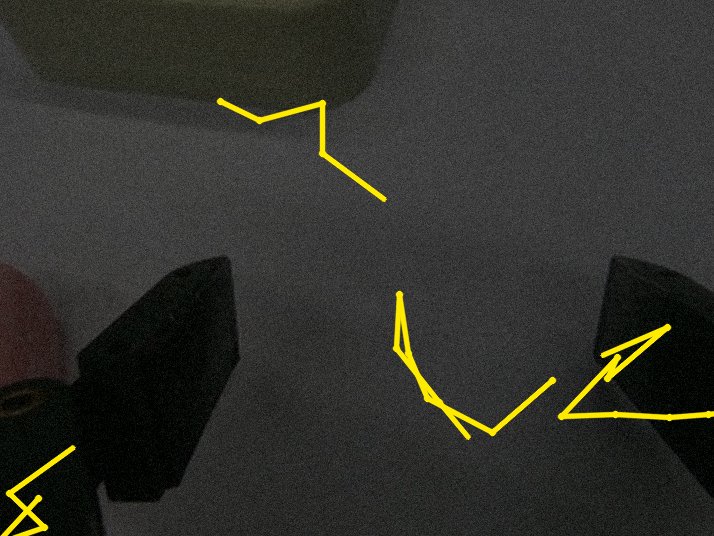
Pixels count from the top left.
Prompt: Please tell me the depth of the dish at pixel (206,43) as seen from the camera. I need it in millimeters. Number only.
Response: 136

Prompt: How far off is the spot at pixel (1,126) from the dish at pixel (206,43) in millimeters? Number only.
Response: 77

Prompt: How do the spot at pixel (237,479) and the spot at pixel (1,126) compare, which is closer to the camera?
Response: spot at pixel (237,479)

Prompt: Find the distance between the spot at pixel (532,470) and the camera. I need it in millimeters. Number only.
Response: 95

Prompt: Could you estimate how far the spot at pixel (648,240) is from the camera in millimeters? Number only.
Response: 117

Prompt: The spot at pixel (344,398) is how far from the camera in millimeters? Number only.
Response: 105

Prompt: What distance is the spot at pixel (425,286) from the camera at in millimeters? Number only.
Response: 116

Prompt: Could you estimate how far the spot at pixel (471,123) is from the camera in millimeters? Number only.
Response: 141

